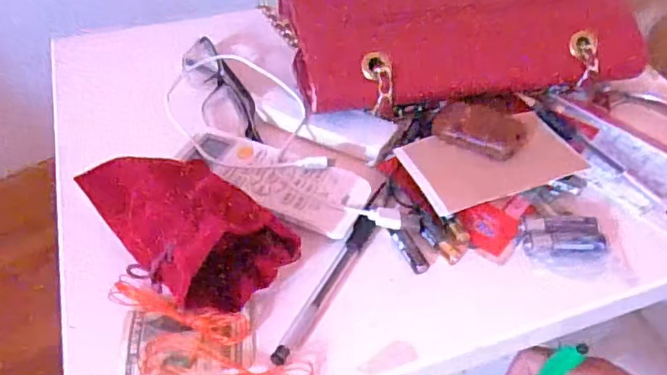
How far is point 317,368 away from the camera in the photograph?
0.967 feet

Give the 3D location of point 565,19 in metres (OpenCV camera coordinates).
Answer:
(0.179, -0.130, 0.449)

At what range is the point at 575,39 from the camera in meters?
0.439

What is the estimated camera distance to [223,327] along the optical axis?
30.9 centimetres

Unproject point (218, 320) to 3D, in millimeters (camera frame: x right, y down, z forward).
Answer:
(-61, 71, 311)

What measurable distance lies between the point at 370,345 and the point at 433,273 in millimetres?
60

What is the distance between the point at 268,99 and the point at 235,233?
0.177 meters

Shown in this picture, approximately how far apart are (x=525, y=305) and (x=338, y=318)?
10.4cm

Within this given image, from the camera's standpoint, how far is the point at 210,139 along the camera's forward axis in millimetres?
397

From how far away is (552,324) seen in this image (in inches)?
12.46

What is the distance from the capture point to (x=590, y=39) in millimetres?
434

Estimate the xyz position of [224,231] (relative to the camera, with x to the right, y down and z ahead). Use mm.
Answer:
(-52, 21, 281)

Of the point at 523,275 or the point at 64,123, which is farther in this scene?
the point at 64,123

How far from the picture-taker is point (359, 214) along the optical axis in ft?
1.154

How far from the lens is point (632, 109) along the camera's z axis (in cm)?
44.4

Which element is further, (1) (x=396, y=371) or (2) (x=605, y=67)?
(2) (x=605, y=67)

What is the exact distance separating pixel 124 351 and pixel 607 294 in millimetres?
263

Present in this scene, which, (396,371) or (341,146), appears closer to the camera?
(396,371)

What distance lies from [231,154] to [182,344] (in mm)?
132

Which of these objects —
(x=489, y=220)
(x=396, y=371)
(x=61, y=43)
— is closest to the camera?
(x=396, y=371)

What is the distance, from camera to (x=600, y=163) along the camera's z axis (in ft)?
1.285

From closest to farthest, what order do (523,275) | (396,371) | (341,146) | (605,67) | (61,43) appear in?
1. (396,371)
2. (523,275)
3. (341,146)
4. (605,67)
5. (61,43)

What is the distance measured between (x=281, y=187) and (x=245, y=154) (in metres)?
0.042
